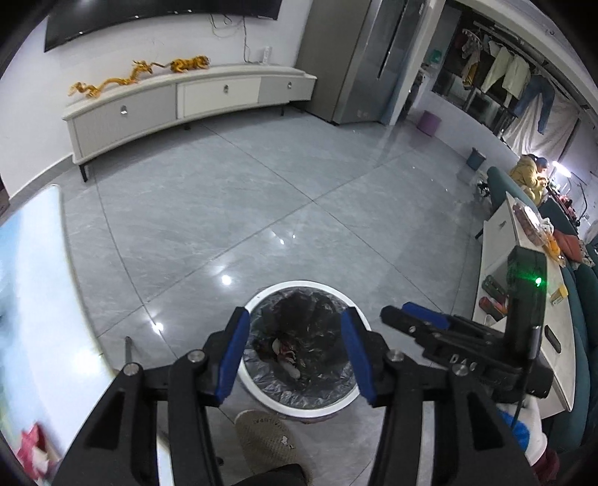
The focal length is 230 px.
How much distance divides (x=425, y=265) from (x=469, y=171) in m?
2.565

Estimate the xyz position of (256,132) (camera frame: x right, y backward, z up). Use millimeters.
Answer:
(-257, -1357, 786)

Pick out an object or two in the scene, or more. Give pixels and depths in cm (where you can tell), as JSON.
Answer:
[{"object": "round white trash bin", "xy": [261, 388], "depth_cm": 30.6}, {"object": "white side table", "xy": [496, 253]}, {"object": "slipper", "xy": [266, 434], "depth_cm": 39.7}, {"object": "long cabinet", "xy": [187, 101], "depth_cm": 99.4}]

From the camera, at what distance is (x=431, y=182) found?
156.3 centimetres

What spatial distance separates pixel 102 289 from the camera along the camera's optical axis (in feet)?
1.790

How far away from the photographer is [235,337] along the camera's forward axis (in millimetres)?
99

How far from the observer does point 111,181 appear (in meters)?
0.831

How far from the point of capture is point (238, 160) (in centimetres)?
110.2

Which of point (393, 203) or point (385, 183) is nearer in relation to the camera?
point (393, 203)

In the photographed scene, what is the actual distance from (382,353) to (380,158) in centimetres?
176.4

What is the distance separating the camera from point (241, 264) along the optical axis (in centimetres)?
73.6

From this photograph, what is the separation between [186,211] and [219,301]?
414 mm

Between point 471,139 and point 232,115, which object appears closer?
point 232,115

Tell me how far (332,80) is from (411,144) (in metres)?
1.151

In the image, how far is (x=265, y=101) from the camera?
55.60 inches

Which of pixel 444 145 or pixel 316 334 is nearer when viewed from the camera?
pixel 316 334

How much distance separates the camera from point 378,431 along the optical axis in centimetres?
48.5

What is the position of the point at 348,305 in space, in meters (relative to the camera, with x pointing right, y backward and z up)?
(0.100, -0.420, -0.102)
